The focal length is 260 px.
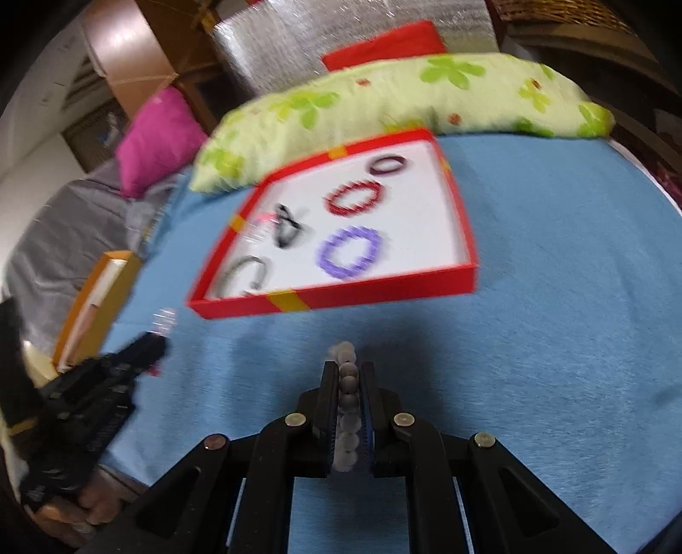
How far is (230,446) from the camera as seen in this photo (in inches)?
2.56

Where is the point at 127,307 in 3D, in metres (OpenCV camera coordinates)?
(-0.458, 0.013, 0.409)

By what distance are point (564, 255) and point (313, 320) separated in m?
0.211

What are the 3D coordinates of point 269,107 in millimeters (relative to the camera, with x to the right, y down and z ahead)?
(-142, -361, 376)

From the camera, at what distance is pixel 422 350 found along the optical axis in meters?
0.157

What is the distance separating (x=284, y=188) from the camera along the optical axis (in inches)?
14.75

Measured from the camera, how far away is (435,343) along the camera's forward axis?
157mm

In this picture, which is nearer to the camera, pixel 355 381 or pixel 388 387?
pixel 355 381

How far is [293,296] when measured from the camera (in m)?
0.191

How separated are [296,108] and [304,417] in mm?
440

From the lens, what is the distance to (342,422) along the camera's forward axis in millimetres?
117

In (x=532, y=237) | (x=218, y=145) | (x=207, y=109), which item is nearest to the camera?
(x=532, y=237)

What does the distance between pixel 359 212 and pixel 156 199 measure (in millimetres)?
721

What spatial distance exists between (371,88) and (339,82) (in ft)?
0.223

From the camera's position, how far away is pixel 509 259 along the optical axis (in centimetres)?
17.0

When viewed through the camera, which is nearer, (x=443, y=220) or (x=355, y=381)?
(x=355, y=381)

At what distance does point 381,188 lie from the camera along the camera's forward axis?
264mm
